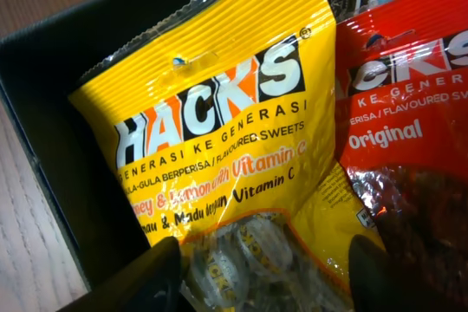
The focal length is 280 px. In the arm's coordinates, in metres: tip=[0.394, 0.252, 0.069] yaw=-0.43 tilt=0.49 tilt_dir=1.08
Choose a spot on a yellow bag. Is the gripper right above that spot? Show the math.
Yellow bag: at (208, 111)
Going straight down, the gripper lands at: (260, 257)
Gap right in the picture ≈ -0.018 m
Gap up in the picture ≈ 0.050 m
Picture right, in the arm's axes = (cos(yaw), sin(yaw)) = (cos(-0.43), sin(-0.43)) = (0.909, -0.417)
Picture up, in the arm's axes = (-sin(yaw), cos(yaw)) = (0.417, 0.909)
Move = gap right × picture right + gap up × picture up = -0.018 × (0.909, -0.417) + 0.050 × (0.417, 0.909) = (0.004, 0.053) m
Goal = tip + move = (0.394, 0.252) + (0.004, 0.053) = (0.398, 0.305) m
Length of the move = √(0.004² + 0.053²) = 0.053 m
Lined up (within 0.02 m)? 0.053 ≥ 0.02, so no
